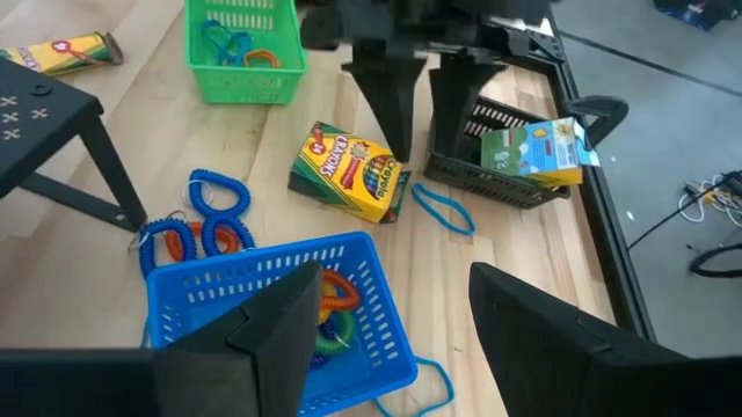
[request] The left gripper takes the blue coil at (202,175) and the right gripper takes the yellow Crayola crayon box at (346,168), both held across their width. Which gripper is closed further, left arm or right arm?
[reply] Left arm.
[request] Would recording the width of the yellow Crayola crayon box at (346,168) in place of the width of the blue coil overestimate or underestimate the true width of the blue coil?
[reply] Overestimate.
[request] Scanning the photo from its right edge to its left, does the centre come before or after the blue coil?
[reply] Before.
